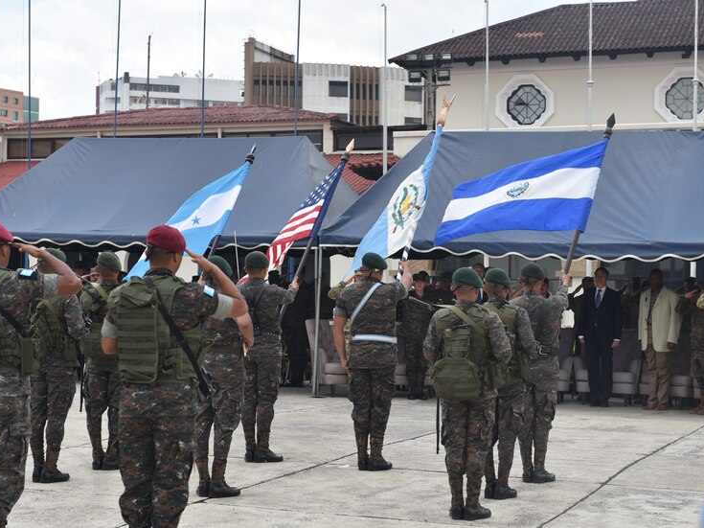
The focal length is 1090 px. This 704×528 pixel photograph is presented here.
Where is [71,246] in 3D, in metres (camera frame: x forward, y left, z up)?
(18.88, 4.86, 0.30)

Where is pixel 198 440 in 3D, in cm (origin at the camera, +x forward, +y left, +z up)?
(882, 124, -143)

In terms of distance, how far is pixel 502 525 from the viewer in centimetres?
780

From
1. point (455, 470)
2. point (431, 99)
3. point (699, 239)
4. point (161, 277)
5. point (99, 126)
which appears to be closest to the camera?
point (161, 277)

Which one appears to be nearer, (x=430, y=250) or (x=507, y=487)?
(x=507, y=487)

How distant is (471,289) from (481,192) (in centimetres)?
410

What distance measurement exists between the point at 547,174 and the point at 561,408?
522cm

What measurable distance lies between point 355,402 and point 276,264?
348 cm

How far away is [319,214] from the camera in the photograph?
543 inches

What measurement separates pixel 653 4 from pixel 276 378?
30121 millimetres

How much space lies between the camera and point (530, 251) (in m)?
15.2

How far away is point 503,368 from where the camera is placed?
26.4ft

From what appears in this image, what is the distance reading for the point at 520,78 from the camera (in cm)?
3420

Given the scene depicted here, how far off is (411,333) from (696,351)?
410 centimetres

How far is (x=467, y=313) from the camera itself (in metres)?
7.99

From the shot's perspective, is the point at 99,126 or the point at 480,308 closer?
the point at 480,308

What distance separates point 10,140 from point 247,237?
25.9 meters

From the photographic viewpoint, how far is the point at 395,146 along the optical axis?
2659 cm

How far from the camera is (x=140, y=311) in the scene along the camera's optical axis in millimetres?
6162

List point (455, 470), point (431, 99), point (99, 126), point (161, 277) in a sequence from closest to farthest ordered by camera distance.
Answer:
1. point (161, 277)
2. point (455, 470)
3. point (431, 99)
4. point (99, 126)

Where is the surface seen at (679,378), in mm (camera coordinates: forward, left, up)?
(15667, -4719, -1642)

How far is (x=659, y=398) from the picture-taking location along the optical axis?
15528 millimetres

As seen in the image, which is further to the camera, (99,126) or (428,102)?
(99,126)
